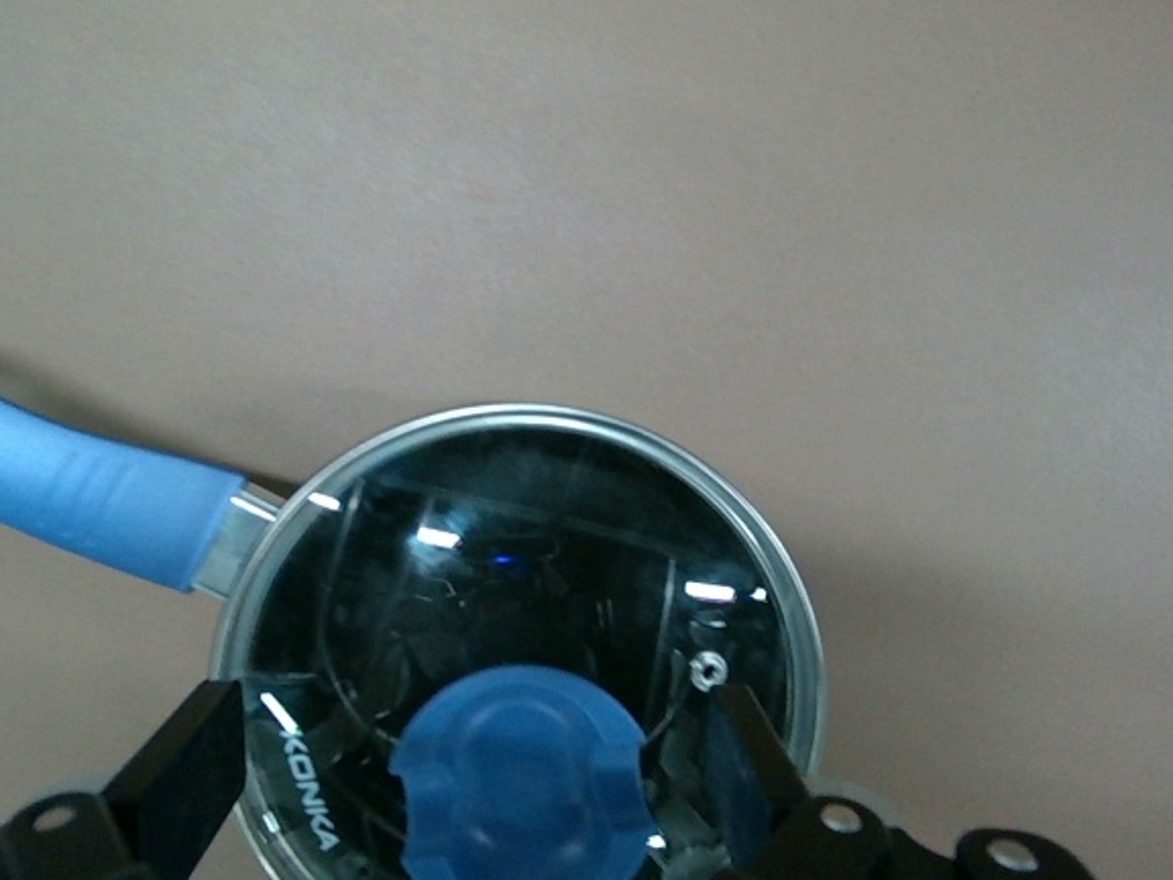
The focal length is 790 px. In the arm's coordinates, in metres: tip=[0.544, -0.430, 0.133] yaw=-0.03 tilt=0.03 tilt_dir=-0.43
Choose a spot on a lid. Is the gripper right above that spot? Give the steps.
Lid: pixel (501, 534)
Spot straight below the gripper: (479, 672)
Gap right in the picture ≈ 0.005 m
Gap up in the picture ≈ 0.019 m
Picture right, in the arm's axes = (cos(yaw), sin(yaw)) = (cos(-0.03), sin(-0.03)) = (1.000, -0.030)
Picture up, in the arm's axes = (-sin(yaw), cos(yaw)) = (0.030, 1.000)
Move = gap right × picture right + gap up × picture up = 0.005 × (1.000, -0.030) + 0.019 × (0.030, 1.000) = (0.006, 0.019) m
Target = tip + move = (0.544, -0.430) + (0.006, 0.019) = (0.550, -0.411) m
Length of the move = √(0.006² + 0.019²) = 0.01992 m
Lined up (within 0.02 m)? 0.01992 < 0.02, so yes
